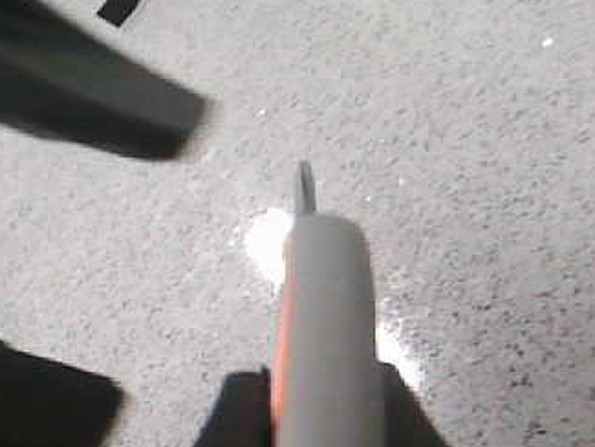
(1) nearer the camera? the surface at (x=295, y=46) or the surface at (x=345, y=367)
Solution: The surface at (x=345, y=367).
(2) Give me the depth of the surface at (x=546, y=28).
Solution: 16.2 inches.
(3) Of the surface at (x=321, y=109) and the surface at (x=54, y=385), which is a longer way from the camera?
Solution: The surface at (x=321, y=109).
(4) Please estimate how far the surface at (x=295, y=46) lies from the surface at (x=546, y=28).
Solution: 7.3 inches.
(5) Estimate how far from the lens the surface at (x=526, y=325) is.
Solution: 13.4 inches.
(6) Tell me the distance from the viewpoint to the surface at (x=321, y=26).
Solution: 21.4 inches.
(7) distance from the surface at (x=321, y=26) to the surface at (x=526, y=325)?
Solution: 10.5 inches.
(8) How far apart, point to point, are the surface at (x=321, y=109) and the surface at (x=54, y=385)?
Solution: 13.4 inches.
